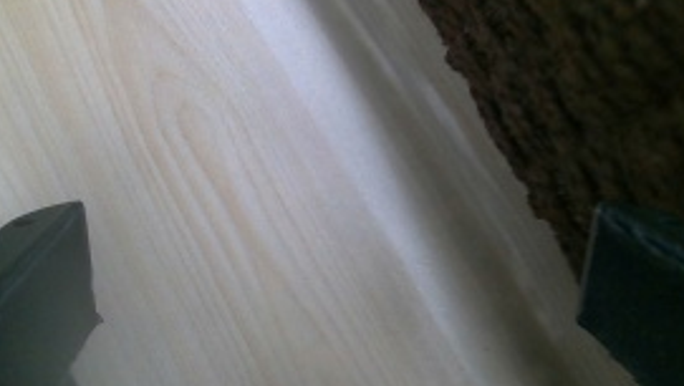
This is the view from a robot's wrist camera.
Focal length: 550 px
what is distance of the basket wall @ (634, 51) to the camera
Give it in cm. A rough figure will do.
10cm
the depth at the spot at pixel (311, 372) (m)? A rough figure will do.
0.17m
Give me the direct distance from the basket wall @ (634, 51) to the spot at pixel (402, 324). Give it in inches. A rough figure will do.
4in
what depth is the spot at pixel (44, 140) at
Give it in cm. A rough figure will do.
17cm
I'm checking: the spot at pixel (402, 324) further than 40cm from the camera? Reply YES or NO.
NO
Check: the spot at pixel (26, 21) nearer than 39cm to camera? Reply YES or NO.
YES
